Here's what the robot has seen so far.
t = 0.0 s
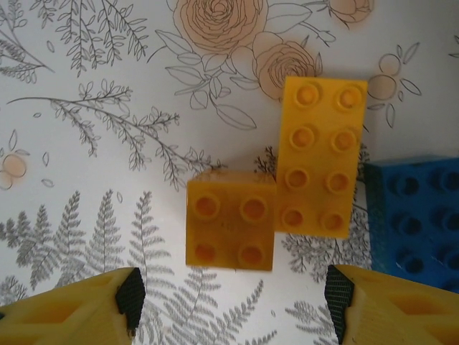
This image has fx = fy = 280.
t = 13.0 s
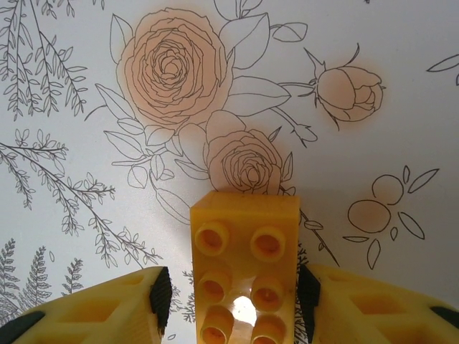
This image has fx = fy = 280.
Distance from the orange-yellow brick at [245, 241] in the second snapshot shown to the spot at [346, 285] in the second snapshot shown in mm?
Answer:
29
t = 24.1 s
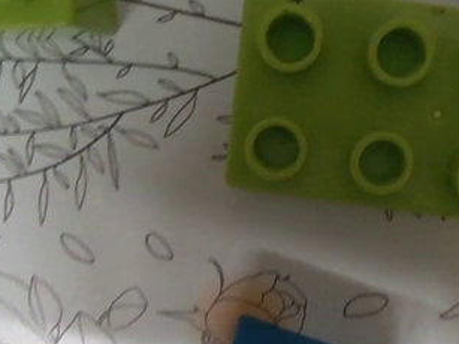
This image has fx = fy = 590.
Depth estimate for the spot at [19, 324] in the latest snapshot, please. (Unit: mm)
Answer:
115
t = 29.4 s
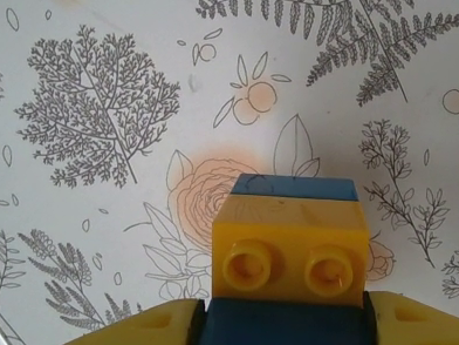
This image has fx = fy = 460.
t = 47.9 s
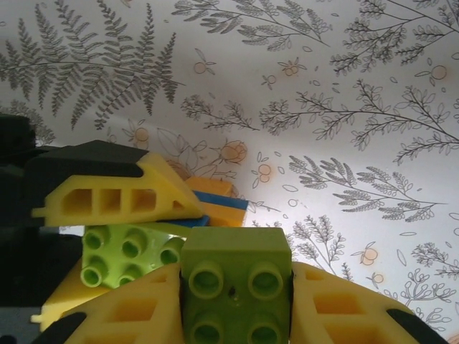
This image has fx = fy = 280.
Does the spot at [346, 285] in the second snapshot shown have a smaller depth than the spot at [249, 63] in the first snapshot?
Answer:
Yes
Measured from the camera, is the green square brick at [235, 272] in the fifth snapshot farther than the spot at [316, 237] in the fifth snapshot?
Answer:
No
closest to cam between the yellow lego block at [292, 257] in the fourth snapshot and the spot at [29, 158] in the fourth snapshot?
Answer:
yellow lego block at [292, 257] in the fourth snapshot
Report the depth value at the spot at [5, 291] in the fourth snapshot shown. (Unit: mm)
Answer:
202
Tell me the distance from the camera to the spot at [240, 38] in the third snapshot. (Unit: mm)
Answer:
101
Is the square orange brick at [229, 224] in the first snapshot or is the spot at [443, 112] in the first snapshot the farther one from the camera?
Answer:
spot at [443, 112] in the first snapshot
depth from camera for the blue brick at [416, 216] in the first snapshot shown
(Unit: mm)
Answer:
109
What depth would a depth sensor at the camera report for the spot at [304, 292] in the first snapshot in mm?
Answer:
139
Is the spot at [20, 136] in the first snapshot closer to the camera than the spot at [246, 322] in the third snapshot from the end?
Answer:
No
